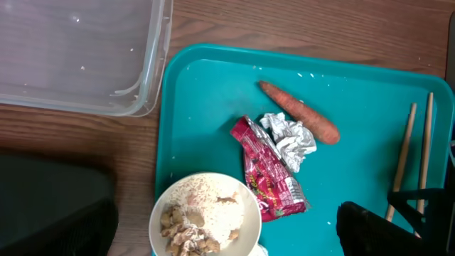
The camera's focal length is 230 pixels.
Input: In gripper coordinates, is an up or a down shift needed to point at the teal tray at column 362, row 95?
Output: down
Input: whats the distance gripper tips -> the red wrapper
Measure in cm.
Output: about 18.6 cm
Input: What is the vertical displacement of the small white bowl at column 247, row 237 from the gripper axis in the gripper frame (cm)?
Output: down: 15.6 cm
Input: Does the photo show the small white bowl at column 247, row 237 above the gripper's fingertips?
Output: no
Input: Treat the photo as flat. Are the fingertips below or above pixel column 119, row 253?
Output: above
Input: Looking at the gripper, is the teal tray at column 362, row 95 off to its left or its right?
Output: right
